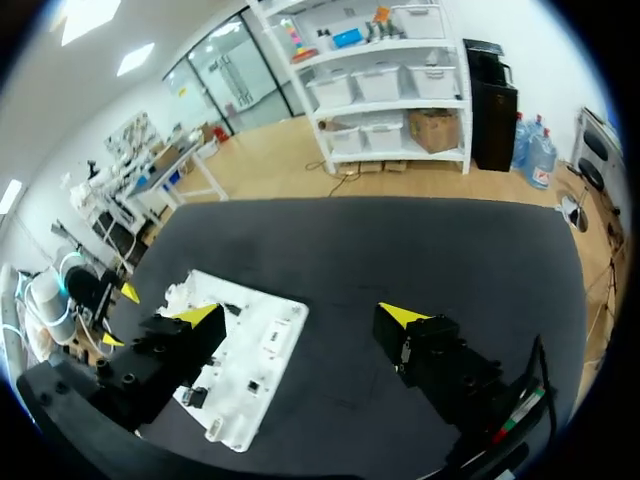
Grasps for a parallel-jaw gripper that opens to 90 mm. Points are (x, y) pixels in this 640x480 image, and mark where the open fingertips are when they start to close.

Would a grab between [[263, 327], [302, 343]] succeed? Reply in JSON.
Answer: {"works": true}

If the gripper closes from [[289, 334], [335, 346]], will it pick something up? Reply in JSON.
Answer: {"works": false, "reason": "finger_hits_object"}

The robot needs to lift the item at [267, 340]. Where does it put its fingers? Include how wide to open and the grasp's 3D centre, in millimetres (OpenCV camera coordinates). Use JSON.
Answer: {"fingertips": [[261, 331], [297, 355]], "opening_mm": 67, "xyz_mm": [-40, 146, 255]}

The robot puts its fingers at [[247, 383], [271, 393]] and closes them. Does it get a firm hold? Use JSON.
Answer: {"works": true}

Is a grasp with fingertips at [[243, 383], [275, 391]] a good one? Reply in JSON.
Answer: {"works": true}

